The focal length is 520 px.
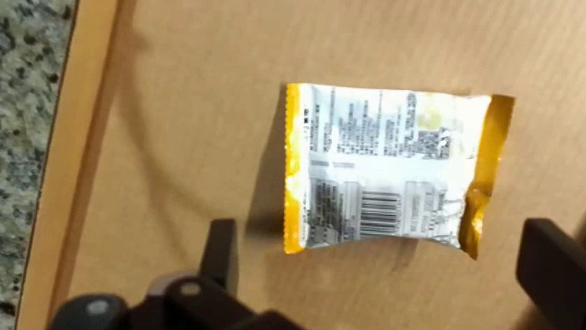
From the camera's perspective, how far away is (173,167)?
0.914ft

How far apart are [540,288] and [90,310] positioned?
120 millimetres

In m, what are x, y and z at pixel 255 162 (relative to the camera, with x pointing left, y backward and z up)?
(0.020, -0.283, 0.001)

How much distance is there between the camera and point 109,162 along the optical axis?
0.897ft

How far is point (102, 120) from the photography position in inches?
10.43

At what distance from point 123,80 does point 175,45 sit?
0.031 meters

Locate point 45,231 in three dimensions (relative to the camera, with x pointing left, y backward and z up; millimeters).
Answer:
(121, -252, -33)

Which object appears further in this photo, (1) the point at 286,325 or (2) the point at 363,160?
(2) the point at 363,160

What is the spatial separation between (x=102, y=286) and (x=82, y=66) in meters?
0.135

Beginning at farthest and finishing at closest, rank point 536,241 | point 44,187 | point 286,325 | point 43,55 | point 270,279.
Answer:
point 270,279 → point 43,55 → point 44,187 → point 536,241 → point 286,325

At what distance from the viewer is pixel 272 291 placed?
31.3 cm

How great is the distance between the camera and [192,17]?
0.827 ft

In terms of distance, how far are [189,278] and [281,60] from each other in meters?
0.169

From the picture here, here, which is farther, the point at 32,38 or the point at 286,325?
the point at 32,38

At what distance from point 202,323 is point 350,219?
0.607 ft

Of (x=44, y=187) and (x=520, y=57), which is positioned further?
(x=520, y=57)

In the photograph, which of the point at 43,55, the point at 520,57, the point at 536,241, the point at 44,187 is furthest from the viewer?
the point at 520,57

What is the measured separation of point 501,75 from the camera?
0.917 ft

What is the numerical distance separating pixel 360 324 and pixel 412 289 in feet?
0.131

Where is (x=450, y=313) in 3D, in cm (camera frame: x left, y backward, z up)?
(-10.1, -33.3, -9.6)

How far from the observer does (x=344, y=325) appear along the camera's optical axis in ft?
1.076

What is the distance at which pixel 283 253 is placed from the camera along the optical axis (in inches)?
12.00

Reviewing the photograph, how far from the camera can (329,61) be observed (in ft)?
0.877
